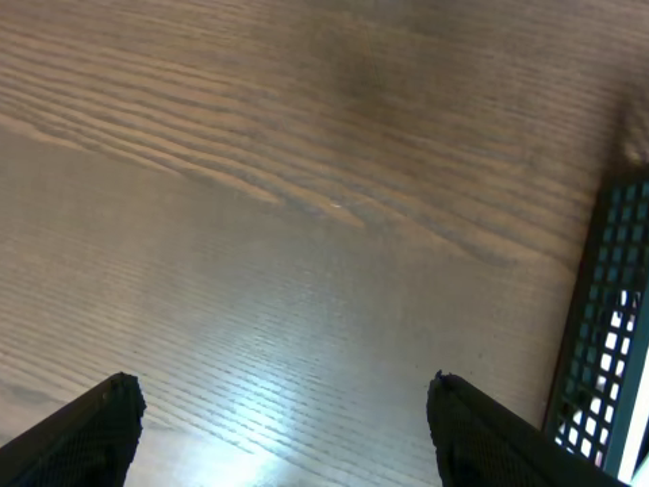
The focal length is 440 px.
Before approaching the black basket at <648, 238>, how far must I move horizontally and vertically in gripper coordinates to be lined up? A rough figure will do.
In the gripper frame, pointing the fingers straight at the black basket at <648, 238> calls for a shift of 19 cm to the right and 2 cm down.
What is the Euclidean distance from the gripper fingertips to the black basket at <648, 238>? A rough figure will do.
The fingertips are 23 cm from the black basket at <648, 238>.
